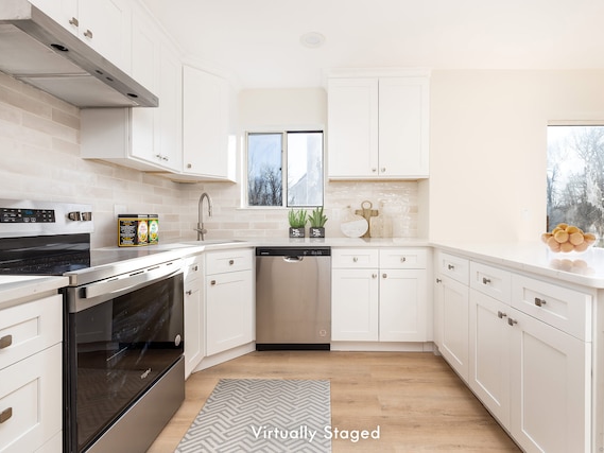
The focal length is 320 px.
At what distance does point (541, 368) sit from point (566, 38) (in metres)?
2.48

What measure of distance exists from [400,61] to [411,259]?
1.67m

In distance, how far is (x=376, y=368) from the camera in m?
2.32

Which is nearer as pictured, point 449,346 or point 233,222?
point 449,346

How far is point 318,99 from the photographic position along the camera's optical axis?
3.22 meters

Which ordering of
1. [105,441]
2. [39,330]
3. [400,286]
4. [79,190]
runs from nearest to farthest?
[39,330] → [105,441] → [79,190] → [400,286]

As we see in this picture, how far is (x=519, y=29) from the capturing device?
2225 millimetres

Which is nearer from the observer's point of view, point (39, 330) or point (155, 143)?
point (39, 330)

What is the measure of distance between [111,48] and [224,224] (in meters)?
1.81

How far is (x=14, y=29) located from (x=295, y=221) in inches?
90.4

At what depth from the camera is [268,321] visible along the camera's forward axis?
104 inches

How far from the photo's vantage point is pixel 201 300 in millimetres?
2300

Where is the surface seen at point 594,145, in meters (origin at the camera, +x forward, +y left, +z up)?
(2.82, -2.67, 0.73)

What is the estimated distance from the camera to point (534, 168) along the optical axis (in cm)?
278

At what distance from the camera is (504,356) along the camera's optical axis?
4.82 feet

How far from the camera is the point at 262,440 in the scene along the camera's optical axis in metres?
1.60

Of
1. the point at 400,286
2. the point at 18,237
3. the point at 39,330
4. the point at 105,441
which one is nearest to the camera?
the point at 39,330

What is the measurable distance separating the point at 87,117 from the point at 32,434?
64.6 inches

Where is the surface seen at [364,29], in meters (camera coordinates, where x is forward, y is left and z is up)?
(2.25, -0.44, 1.39)

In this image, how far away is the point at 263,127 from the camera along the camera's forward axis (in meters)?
3.28

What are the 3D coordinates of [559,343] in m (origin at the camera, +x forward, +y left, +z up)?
(1.10, -0.91, -0.41)

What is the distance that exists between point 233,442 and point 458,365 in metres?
1.42

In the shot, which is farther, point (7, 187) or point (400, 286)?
point (400, 286)
